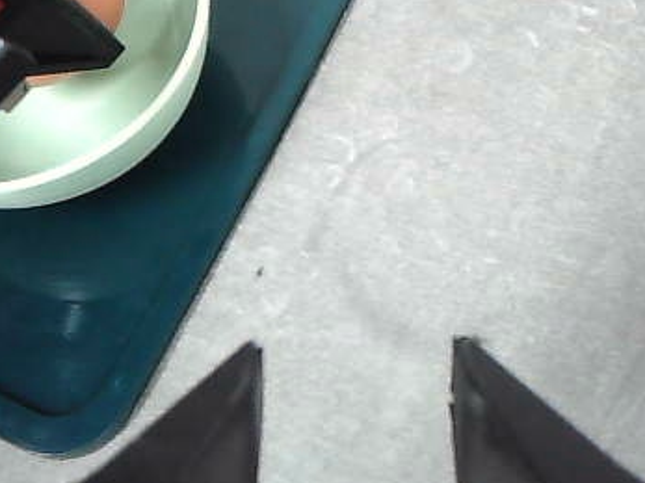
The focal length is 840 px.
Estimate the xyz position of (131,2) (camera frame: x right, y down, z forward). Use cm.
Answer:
(-7.4, -9.2, 32.2)

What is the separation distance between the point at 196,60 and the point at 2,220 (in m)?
0.102

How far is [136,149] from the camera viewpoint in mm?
275

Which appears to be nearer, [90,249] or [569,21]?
[90,249]

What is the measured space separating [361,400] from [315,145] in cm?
9.8

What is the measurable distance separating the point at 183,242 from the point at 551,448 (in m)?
0.232

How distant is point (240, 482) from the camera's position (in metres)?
0.108

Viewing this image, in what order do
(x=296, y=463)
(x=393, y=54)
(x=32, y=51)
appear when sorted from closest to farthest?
1. (x=32, y=51)
2. (x=296, y=463)
3. (x=393, y=54)

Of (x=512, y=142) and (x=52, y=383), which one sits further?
(x=512, y=142)

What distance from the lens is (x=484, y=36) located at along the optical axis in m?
0.335

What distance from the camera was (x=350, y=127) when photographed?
326 mm

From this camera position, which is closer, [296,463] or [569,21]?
[296,463]

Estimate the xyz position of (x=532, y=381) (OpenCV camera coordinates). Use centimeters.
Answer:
(7.2, 4.8, 29.2)

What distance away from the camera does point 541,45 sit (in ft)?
1.089

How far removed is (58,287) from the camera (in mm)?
309

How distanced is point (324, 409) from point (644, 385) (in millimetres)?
109

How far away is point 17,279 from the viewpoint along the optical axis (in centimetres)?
31.1

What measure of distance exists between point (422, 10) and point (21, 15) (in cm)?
16.1

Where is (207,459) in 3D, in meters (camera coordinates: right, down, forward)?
(-0.012, 0.023, 0.093)

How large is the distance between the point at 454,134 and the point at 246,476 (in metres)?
0.230

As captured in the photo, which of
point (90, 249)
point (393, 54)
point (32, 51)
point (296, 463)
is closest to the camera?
point (32, 51)

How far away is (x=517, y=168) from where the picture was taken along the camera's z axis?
316 mm

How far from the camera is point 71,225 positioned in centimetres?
31.6
